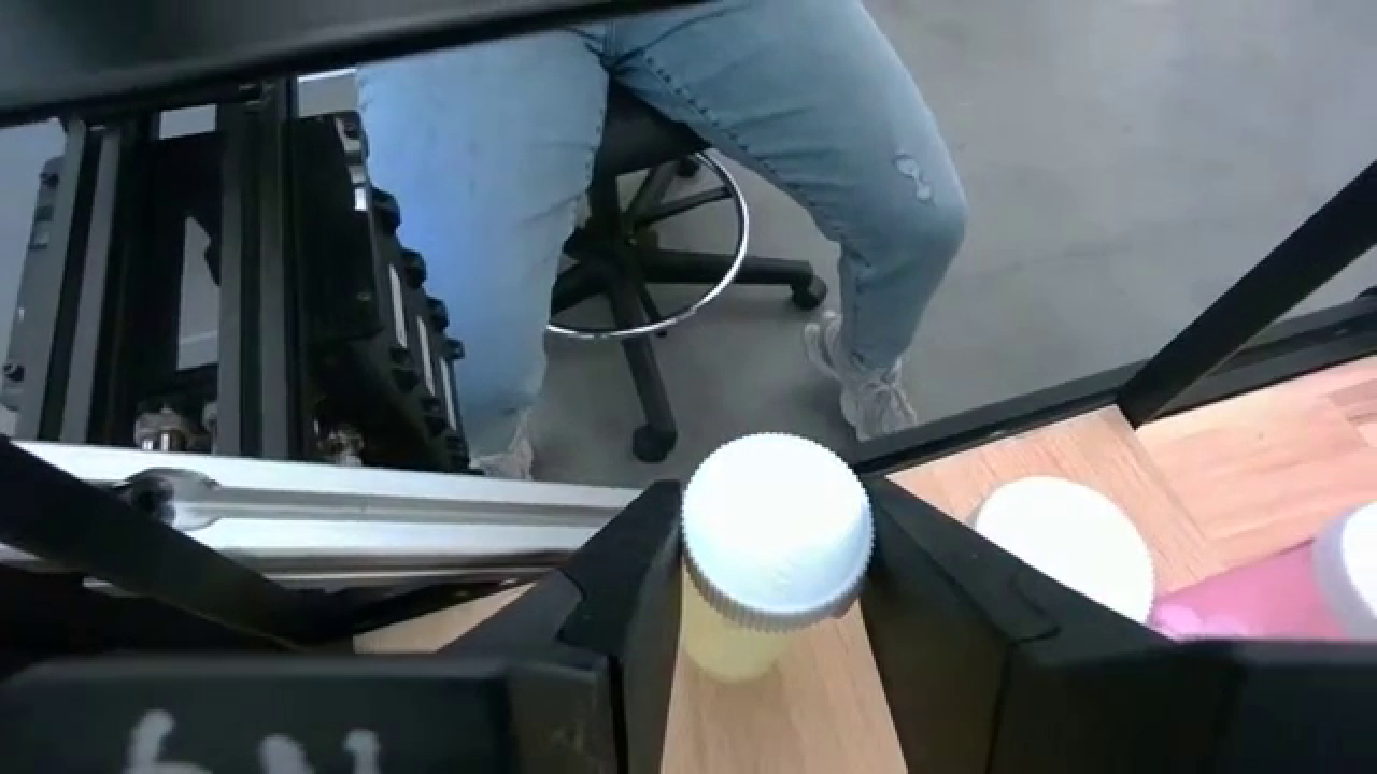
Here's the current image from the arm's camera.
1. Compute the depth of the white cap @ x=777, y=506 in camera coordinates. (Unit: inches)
3.7 inches.
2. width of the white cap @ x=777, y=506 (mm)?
25 millimeters.
